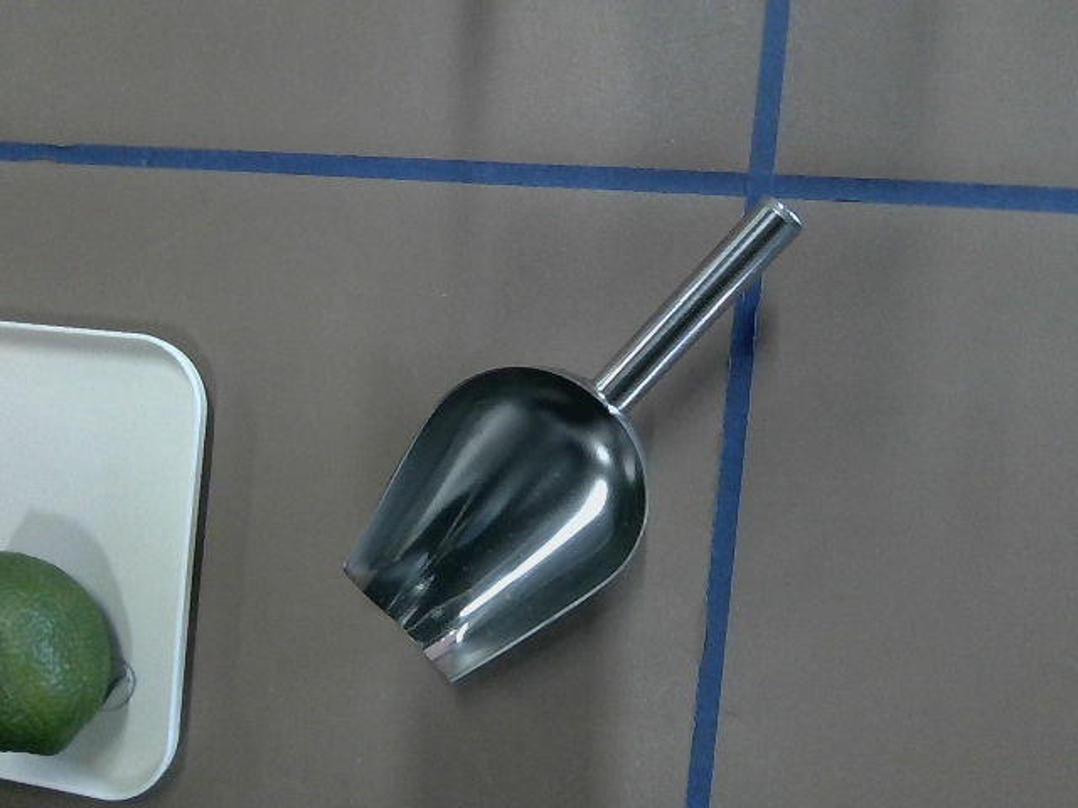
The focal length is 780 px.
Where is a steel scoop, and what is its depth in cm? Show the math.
Pixel: (511, 512)
Endpoints: (396, 620), (797, 218)
Size in pixels = √((797 - 396)² + (620 - 218)²) = 568 px
Real size ≈ 23.4 cm
Distance = focal length × real size / size in pixels = 780 × 23.4 / 568 = 32.1 cm
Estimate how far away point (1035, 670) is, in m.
0.315
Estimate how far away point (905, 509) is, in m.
0.322
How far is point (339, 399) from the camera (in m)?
0.361
